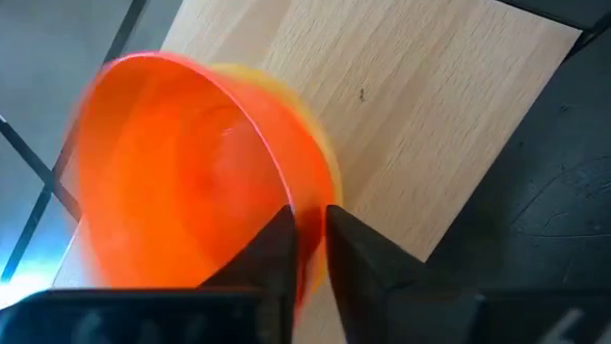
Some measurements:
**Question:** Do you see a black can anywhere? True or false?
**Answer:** false

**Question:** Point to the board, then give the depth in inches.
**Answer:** 415,94, 6.2 inches

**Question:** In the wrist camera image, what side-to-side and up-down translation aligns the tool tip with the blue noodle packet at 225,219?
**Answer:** I don't see the blue noodle packet anywhere in the frame.

